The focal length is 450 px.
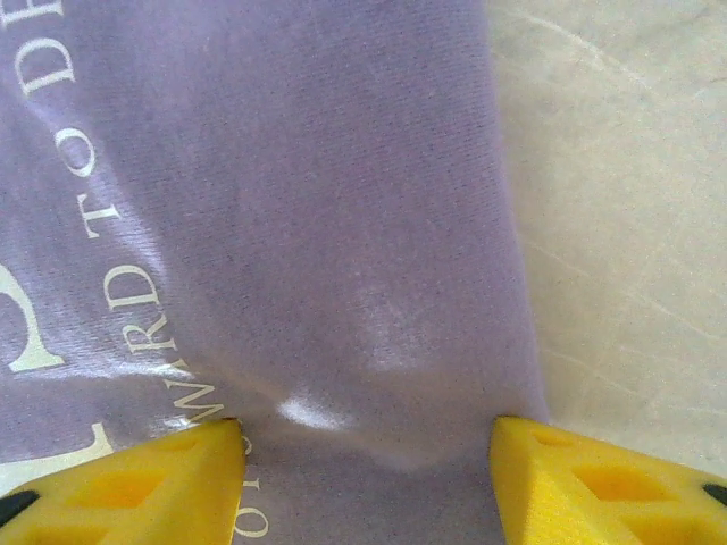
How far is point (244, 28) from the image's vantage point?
0.263ft

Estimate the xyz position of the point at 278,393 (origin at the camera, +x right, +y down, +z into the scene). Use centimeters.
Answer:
(-1.7, 2.6, 9.7)

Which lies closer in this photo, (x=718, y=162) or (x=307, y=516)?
(x=718, y=162)

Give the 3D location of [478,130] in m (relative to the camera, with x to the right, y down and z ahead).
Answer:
(0.022, -0.026, 0.081)

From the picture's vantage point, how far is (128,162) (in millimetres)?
88

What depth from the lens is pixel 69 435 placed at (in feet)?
0.345

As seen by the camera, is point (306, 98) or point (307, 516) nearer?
point (306, 98)

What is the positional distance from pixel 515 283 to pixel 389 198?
3.0 centimetres

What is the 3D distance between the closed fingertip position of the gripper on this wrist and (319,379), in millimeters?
16

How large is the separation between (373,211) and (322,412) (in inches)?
1.78

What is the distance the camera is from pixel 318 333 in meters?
0.093

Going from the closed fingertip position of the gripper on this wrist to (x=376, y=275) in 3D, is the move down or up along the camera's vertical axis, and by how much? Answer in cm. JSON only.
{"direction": "up", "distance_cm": 3.5}

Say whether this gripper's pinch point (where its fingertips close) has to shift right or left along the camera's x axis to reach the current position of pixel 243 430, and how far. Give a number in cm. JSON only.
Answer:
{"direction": "left", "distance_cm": 2.8}

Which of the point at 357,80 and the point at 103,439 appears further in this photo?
the point at 103,439

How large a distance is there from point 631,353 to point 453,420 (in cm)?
3.9

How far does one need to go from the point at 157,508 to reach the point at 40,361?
2.43 inches

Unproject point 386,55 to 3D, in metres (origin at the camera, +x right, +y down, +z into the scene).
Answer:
(0.005, -0.039, 0.079)

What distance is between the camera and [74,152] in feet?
0.292

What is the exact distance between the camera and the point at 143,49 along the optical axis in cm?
8.3

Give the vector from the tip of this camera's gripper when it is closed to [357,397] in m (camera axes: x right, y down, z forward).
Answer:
(-0.002, -0.009, 0.003)

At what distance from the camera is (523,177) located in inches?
3.41

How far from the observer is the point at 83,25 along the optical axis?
0.083 m

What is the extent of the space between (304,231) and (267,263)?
0.033 ft

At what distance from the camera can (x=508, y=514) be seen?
0.083 meters
